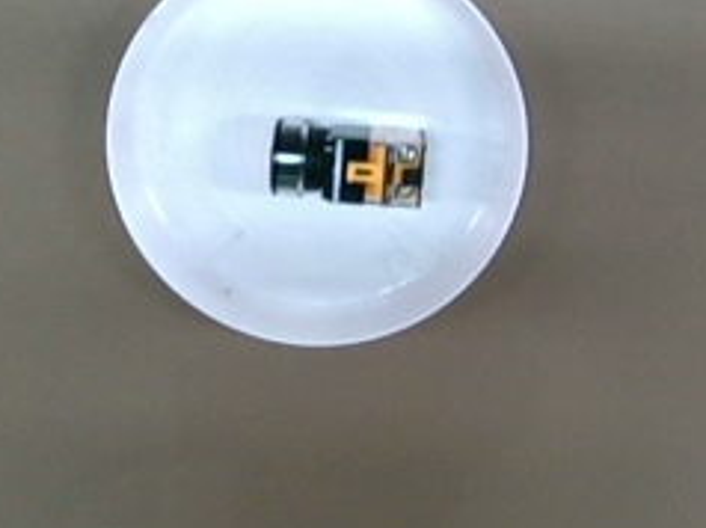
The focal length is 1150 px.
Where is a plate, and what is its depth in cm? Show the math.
Pixel: (330, 31)
Edge pixels: (108, 140), (526, 140)
Size in the image = 526 - 108 = 418 px
True size: about 18.5 cm
Distance from the camera = focal length * true size / size in the image = 1150 * 18.5 / 418 = 50.9 cm
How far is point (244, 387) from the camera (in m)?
0.549
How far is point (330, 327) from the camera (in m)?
0.532
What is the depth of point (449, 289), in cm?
52.9
